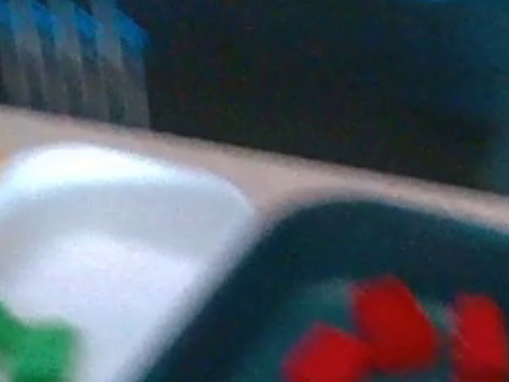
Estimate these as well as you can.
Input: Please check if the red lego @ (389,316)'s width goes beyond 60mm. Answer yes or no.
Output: no
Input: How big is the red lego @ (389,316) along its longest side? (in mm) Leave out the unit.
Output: 55
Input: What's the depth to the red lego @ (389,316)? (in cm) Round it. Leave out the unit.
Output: 48
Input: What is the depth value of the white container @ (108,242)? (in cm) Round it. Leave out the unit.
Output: 56
